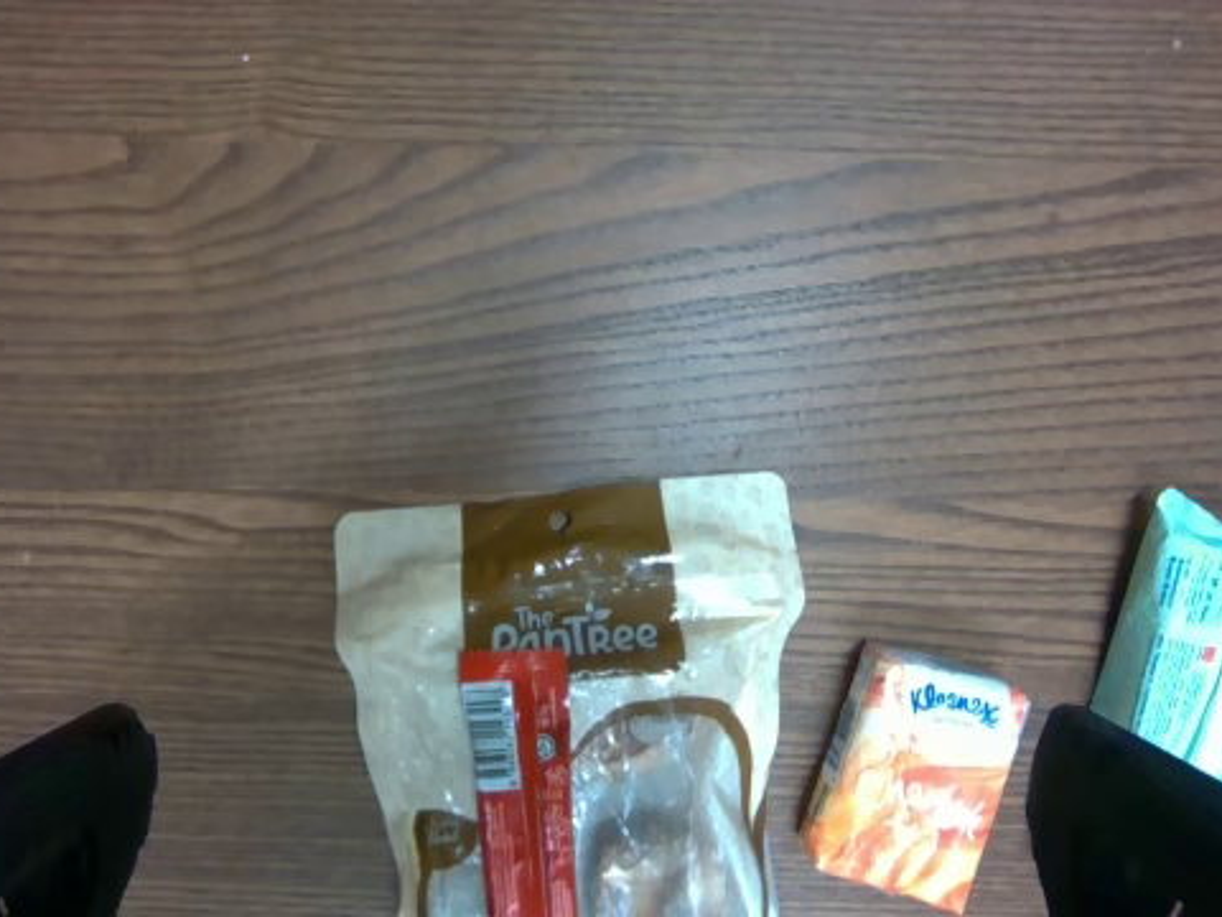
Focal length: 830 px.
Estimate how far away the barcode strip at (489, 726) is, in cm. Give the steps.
Actual size ≈ 3.2 cm
Opposite edges: (486, 684), (496, 790)
Apparent size = √((496 − 486)² + (790 − 684)²) = 106 px
Distance from the camera = focal length × actual size / apparent size = 830 × 3.2 / 106 = 25.1 cm
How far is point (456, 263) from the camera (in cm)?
28.6
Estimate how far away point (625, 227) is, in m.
0.29
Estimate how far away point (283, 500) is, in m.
0.28
